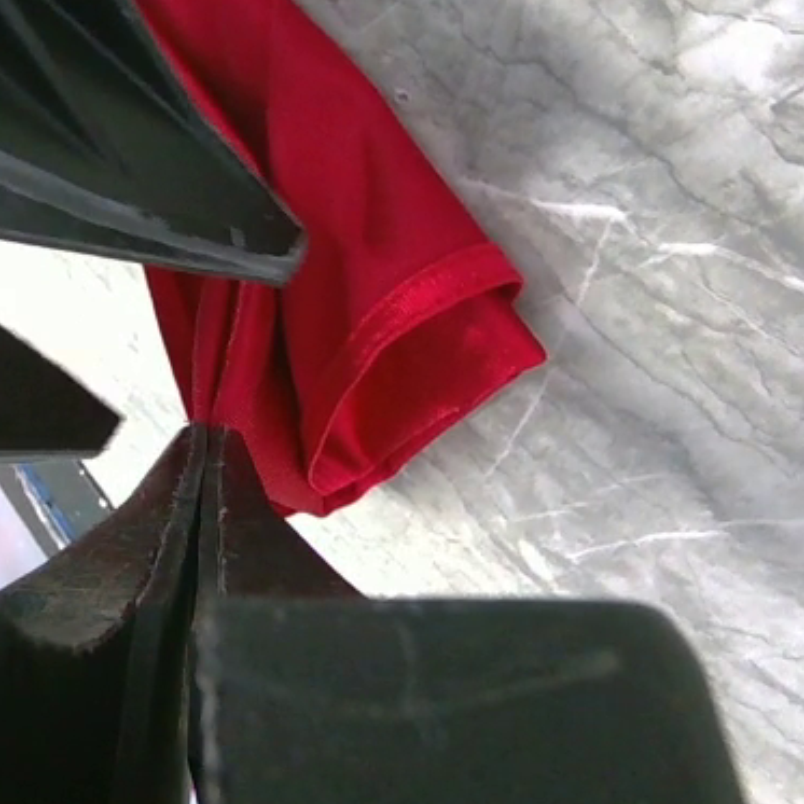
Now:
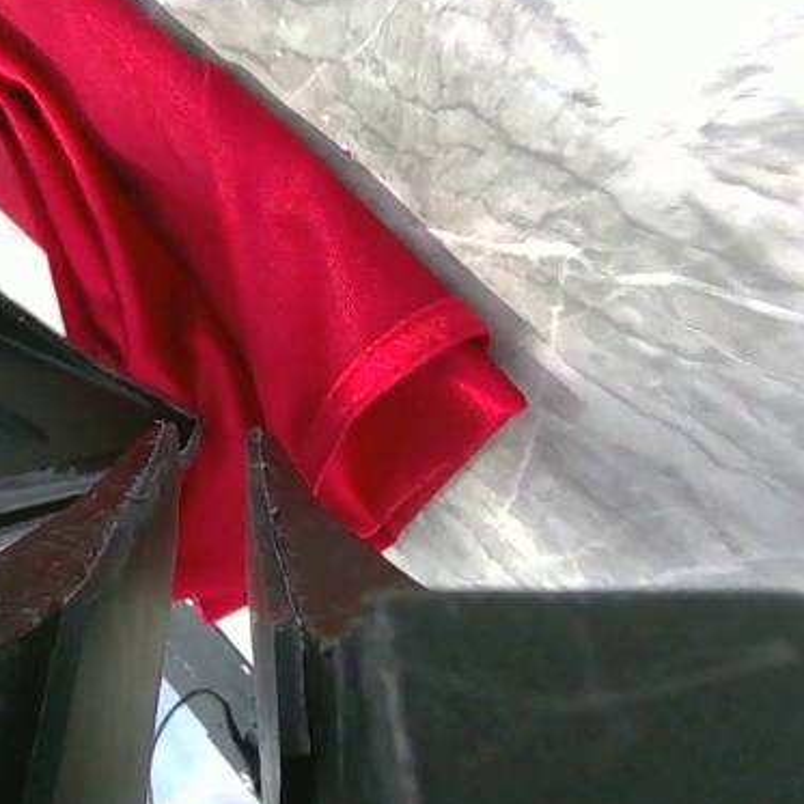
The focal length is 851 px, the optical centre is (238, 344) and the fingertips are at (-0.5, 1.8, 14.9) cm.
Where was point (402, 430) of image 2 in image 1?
[413, 373]
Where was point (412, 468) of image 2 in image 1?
[415, 413]
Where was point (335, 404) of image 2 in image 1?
[355, 342]
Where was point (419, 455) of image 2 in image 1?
[425, 401]
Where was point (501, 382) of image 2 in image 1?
[521, 335]
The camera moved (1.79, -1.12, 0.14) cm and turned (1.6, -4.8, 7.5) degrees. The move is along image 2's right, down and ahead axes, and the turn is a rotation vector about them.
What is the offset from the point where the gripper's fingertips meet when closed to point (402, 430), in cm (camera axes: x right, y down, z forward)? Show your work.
In image 1: (413, 373)
Lens distortion: small
With the camera's turn undone = (413, 373) rotated by (-1.6, 4.8, -7.5) degrees = (493, 369)
Parallax in x = 493 − 402 = 91 px
Pixels from centre = 493 − 238 = 255 px
Depth = (focal length × move right − pixels from centre × move ahead) / parallax = (851 × 1.79 − 255 × 0.14) / 91 = (1523.29 − 35.7) / 91 = 1487.59 / 91 = 16.3 cm
Right of the camera = (x − centre x) × depth / focal length = (402 − 238) × 16.3 / 851 = 3.1 cm
Down from the camera = (y − centre y) × depth / focal length = (430 − 344) × 16.3 / 851 = 1.6 cm
From the fingertips = (right, down, depth) − fingertips = (3.1, 1.6, 16.3) − (-0.5, 1.8, 14.9) = (3.6, -0.2, 1.4) cm
If I closed now, would that point be between the fingertips? maybe
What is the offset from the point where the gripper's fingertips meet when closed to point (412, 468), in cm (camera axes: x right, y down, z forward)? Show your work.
In image 1: (415, 413)
Lens distortion: small
With the camera's turn undone = (415, 413) rotated by (-1.6, 4.8, -7.5) degrees = (501, 410)
Parallax in x = 501 − 412 = 89 px
Pixels from centre = 501 − 238 = 263 px
Depth = (focal length × move right − pixels from centre × move ahead) / parallax = (851 × 1.79 − 263 × 0.14) / 89 = (1523.29 − 36.82) / 89 = 1486.47 / 89 = 16.7 cm
Right of the camera = (x − centre x) × depth / focal length = (412 − 238) × 16.7 / 851 = 3.4 cm
Down from the camera = (y − centre y) × depth / focal length = (468 − 344) × 16.7 / 851 = 2.4 cm
From the fingertips = (right, down, depth) − fingertips = (3.4, 2.4, 16.7) − (-0.5, 1.8, 14.9) = (3.9, 0.6, 1.8) cm
If I closed now, would that point be between the fingertips? maybe
